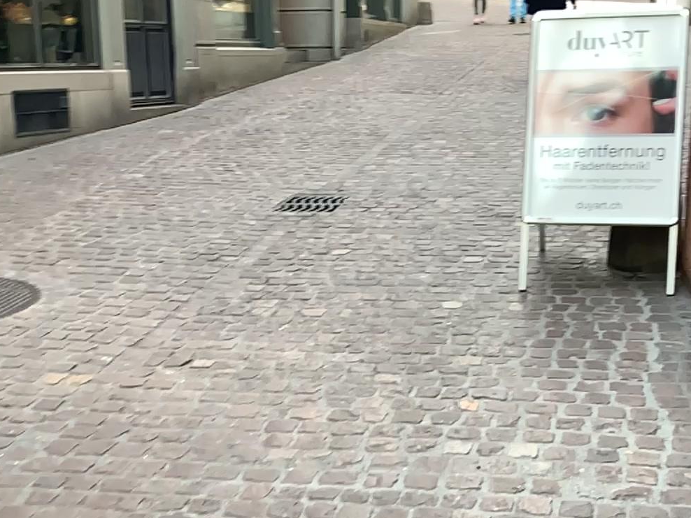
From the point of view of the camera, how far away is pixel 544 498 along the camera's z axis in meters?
2.96

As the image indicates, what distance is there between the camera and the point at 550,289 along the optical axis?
4.74 metres

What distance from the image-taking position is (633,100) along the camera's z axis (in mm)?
4625

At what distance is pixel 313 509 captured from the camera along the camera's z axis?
9.77 feet

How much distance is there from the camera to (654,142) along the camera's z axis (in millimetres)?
4595

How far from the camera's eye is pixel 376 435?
11.3 feet

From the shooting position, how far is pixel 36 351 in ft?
14.3

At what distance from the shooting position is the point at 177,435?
3521 mm
